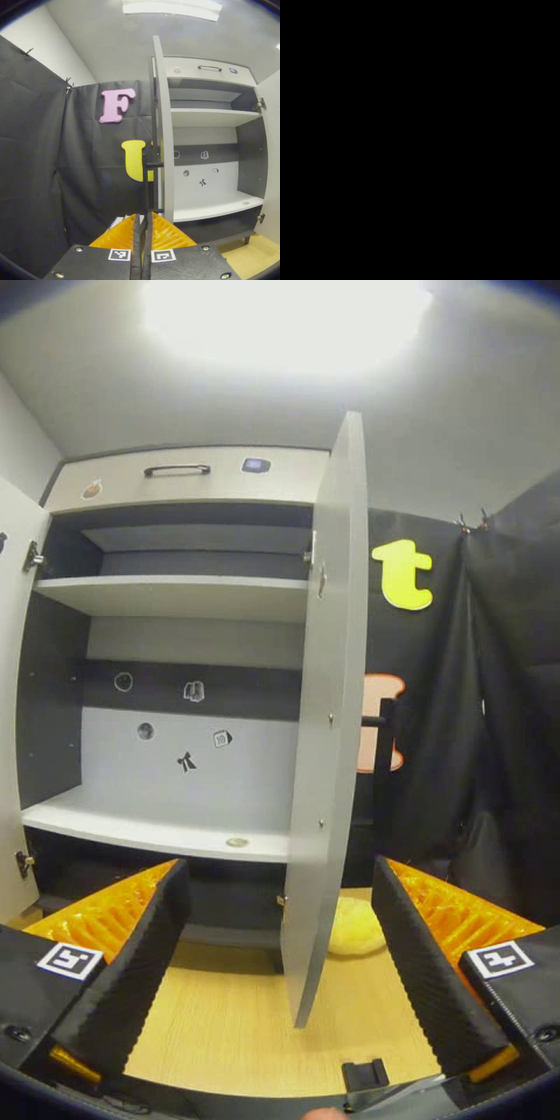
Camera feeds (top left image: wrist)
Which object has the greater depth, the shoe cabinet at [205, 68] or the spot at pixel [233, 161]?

The spot at pixel [233, 161]

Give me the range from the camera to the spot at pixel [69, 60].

1544 millimetres

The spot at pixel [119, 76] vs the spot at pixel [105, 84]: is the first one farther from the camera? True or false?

True

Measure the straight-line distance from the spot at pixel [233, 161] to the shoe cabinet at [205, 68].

436 millimetres

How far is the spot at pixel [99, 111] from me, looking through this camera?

769 millimetres

